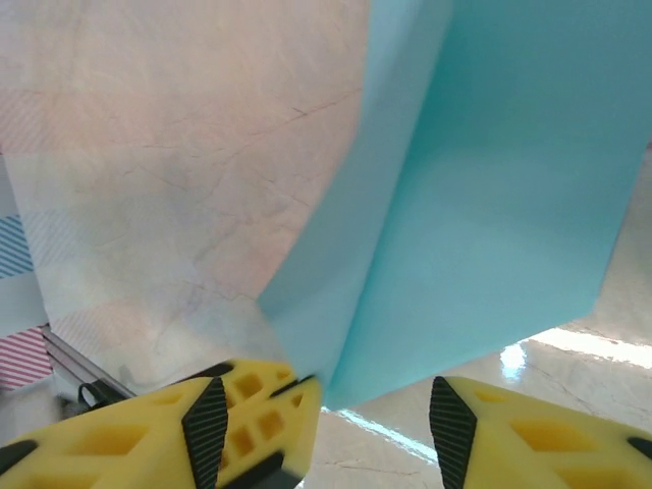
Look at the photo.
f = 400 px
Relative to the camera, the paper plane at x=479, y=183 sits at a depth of fourteen centimetres.
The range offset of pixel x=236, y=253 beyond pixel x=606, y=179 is twelve centimetres.
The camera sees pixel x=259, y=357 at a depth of twenty-five centimetres.
